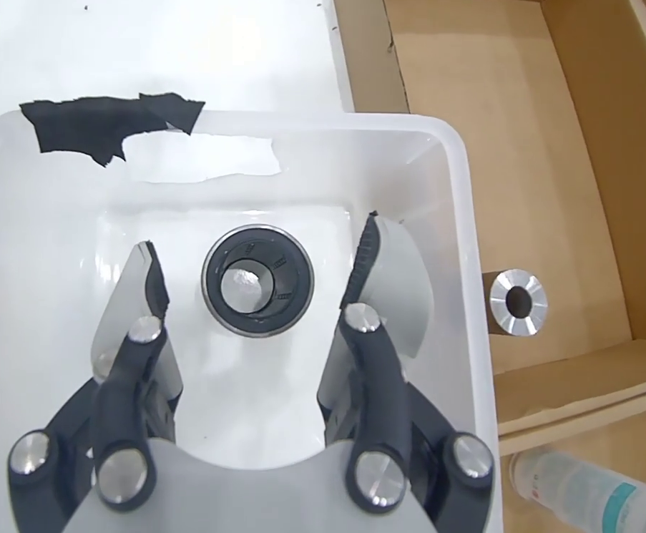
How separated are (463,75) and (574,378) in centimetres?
22.9

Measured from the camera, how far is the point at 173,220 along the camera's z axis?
207mm

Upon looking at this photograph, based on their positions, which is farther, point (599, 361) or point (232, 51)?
point (599, 361)

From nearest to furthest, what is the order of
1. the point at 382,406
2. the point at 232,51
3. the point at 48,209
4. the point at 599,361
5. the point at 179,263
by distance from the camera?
the point at 382,406
the point at 48,209
the point at 179,263
the point at 232,51
the point at 599,361

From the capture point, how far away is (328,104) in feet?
0.801

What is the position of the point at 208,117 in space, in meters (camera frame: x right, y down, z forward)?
(-0.044, -0.058, 0.123)

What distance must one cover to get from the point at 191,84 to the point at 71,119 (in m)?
0.132

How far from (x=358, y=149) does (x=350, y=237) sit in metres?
0.084

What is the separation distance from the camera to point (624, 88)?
0.870 feet

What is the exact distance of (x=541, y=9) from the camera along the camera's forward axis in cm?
30.5

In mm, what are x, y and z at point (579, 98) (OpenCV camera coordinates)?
(216, -141, 295)

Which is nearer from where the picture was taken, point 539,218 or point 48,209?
point 48,209

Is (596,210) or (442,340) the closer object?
(442,340)

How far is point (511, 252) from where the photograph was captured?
0.269 meters

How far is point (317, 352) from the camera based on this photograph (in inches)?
8.93

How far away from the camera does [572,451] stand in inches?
10.51

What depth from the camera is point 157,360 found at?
77 millimetres

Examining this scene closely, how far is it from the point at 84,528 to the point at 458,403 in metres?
0.141

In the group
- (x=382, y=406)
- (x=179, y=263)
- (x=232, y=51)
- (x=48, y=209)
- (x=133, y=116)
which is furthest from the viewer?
(x=232, y=51)

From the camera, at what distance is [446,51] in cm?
27.2

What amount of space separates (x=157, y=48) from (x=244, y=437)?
0.270 meters

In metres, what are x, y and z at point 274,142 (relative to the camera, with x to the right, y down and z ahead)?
(-0.022, -0.054, 0.144)

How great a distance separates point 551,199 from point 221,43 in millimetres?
280
